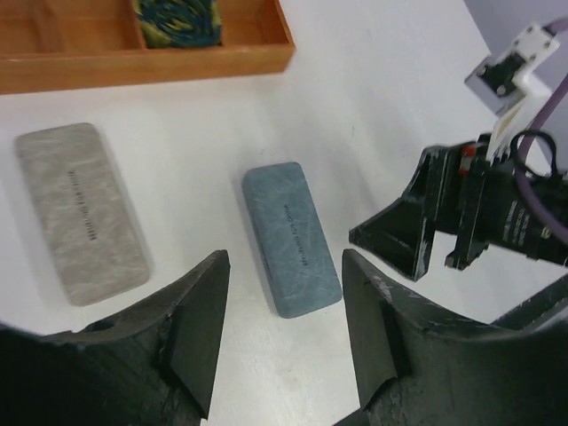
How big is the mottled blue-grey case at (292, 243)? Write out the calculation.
True size ≈ 15.6 cm
Edges: (271, 166), (312, 311)
Apparent size = √((312 − 271)² + (311 − 166)²) = 151 px
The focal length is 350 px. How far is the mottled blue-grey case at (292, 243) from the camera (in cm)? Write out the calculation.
Depth = focal length × true size / apparent size = 350 × 15.6 / 151 = 36.2 cm
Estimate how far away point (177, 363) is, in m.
0.081
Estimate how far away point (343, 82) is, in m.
0.488
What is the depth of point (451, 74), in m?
0.577
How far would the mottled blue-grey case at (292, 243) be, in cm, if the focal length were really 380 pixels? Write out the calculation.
Depth = focal length × true size / apparent size = 380 × 15.6 / 151 = 39.3 cm
